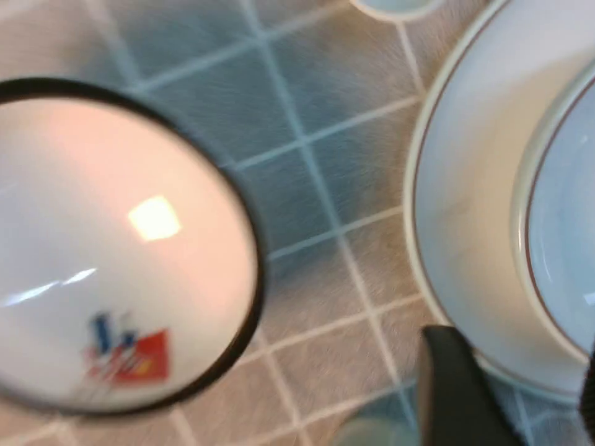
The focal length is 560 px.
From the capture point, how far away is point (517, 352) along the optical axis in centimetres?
22.4

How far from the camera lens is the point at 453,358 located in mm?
98

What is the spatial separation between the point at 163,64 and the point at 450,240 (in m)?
0.121

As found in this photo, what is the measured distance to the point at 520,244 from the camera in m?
0.179

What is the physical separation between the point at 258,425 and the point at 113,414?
79 mm

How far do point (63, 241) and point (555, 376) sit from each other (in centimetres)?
19.7

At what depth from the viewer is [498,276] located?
0.707 feet

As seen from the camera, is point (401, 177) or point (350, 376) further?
point (350, 376)

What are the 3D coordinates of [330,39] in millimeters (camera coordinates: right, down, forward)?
(12, -64, 198)

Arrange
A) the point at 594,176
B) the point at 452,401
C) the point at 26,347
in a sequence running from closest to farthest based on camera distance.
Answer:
1. the point at 452,401
2. the point at 26,347
3. the point at 594,176

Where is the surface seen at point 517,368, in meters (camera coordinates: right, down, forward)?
(0.089, 0.059, 0.225)

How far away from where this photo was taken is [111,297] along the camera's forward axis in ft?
0.638

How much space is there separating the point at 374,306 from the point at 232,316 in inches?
3.02

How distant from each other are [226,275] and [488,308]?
107 millimetres

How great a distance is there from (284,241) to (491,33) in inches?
4.10

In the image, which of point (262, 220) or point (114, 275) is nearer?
point (114, 275)

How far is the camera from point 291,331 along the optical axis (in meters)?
0.232

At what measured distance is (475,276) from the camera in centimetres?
21.4

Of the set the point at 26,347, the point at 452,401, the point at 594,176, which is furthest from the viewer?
the point at 594,176

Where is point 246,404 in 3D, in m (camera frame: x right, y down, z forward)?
(-0.022, 0.078, 0.240)

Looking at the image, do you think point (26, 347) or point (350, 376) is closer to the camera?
point (26, 347)

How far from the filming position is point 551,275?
0.201m

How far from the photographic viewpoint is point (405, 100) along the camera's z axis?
0.205 meters
